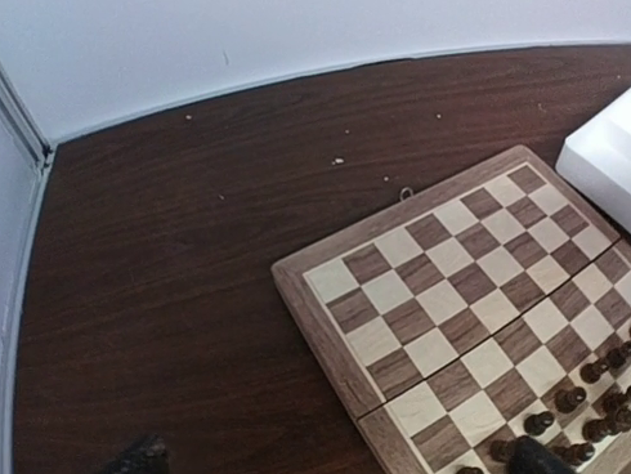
**What distance is point (465, 439) from the camera at? Reply in plain English.**
Seen from the camera, point (465, 439) lies at a depth of 25.4 centimeters.

**Would you say point (43, 326) sits under 56 centimeters away from the camera?**
Yes.

**Compute the depth of point (506, 117) in camera coordinates. Reply in plain English.**
The z-distance from the camera to point (506, 117) is 47.7 centimeters.

**Taking 30 centimeters as the threshold, is point (218, 289) beyond it from the camera?**
Yes.

**Say the depth of point (157, 204). Reply in plain English.**
As far as I can tell, point (157, 204) is 44.2 centimeters from the camera.

**Give me the depth of point (464, 161). Reply in plain English.**
In this image, the depth of point (464, 161) is roughly 43.7 centimeters.

**Work out how far point (43, 326) is from point (599, 134). Reply in plain English.**
Measured point to point, point (43, 326) and point (599, 134) are 64.9 centimeters apart.

**Can you tell how far point (599, 134) is from the camera? Reply in plain English.**
The photo places point (599, 134) at a depth of 43.7 centimeters.

